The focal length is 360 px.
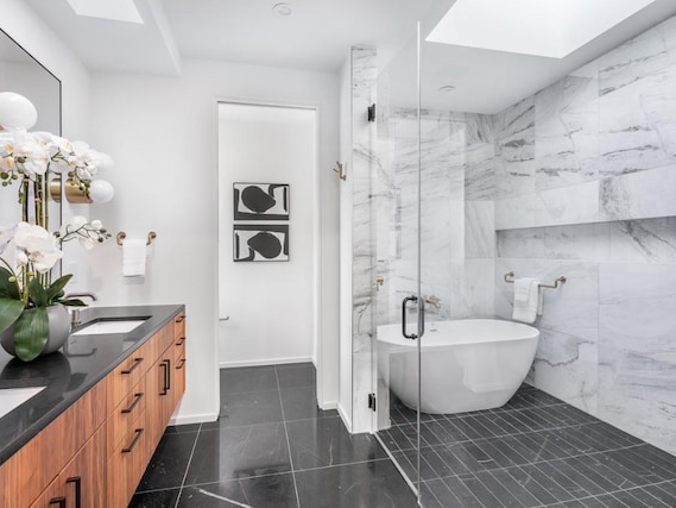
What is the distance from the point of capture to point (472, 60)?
2.05 meters

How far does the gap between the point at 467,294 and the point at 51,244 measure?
181cm

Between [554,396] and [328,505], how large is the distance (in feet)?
4.01

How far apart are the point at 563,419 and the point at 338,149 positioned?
2229 mm

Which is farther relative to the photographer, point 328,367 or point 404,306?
point 328,367

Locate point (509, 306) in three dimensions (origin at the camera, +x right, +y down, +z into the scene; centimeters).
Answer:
(85, 26, 181)

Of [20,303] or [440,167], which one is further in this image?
[440,167]

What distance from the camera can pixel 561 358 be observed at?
1.71 meters

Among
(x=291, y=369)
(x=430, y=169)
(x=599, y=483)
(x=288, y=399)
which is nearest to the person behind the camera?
(x=599, y=483)

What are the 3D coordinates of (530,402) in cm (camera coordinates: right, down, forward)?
(94, 72, 177)

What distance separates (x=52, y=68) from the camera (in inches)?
81.6

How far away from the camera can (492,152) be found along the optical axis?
1.85 meters

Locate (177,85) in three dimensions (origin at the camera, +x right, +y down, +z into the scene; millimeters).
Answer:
(-1170, -1230, 2633)

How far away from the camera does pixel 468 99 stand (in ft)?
6.37

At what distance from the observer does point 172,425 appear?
2.64 meters

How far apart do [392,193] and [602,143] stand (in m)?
1.08

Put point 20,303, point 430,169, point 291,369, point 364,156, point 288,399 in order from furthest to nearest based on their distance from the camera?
point 291,369, point 288,399, point 364,156, point 430,169, point 20,303

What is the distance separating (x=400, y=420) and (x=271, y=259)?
85.6 inches

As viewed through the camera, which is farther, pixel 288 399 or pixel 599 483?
pixel 288 399

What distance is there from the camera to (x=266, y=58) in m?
2.65

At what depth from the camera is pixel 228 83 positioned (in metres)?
2.71

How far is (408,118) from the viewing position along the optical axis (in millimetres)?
2150

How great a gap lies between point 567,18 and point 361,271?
68.7 inches
